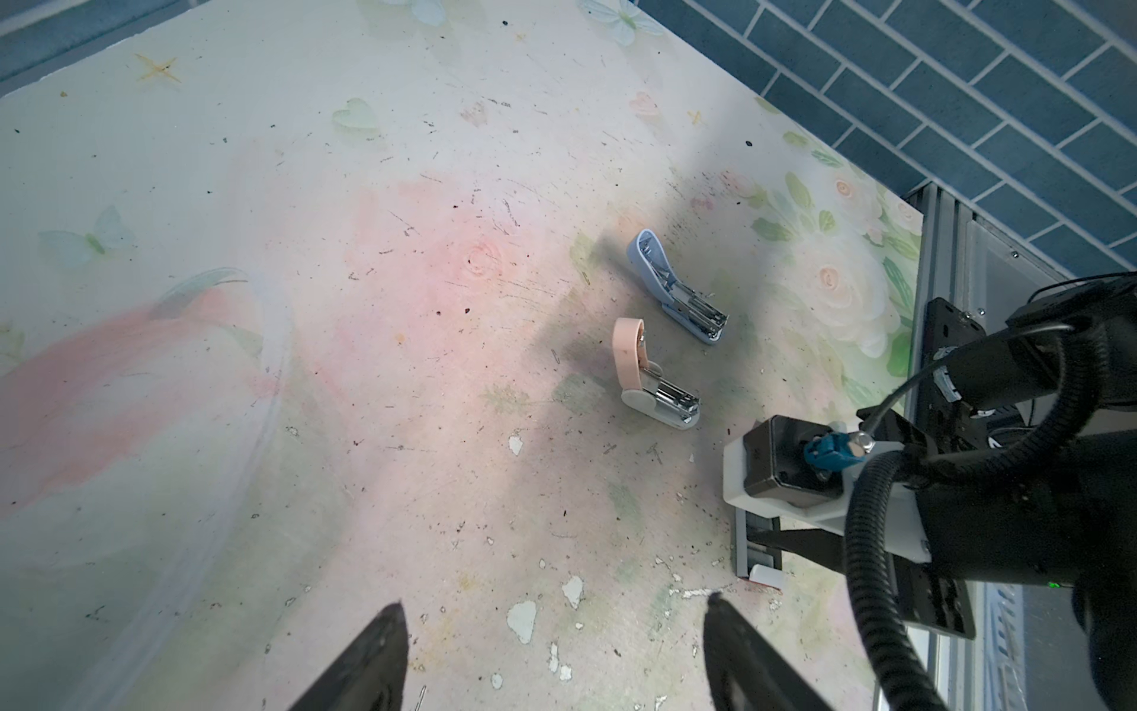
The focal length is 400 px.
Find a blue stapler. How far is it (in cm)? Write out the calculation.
Location: (681, 302)
Endpoints: (632, 241), (718, 339)
Apparent span = √((718 − 632)² + (339 − 241)²) = 130 px
Actual span ≈ 10.9 cm
Depth = focal length × actual span / apparent span = 400 × 10.9 / 130 = 33.5 cm
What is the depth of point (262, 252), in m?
0.273
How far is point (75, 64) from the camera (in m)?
0.284
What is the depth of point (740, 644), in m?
0.075
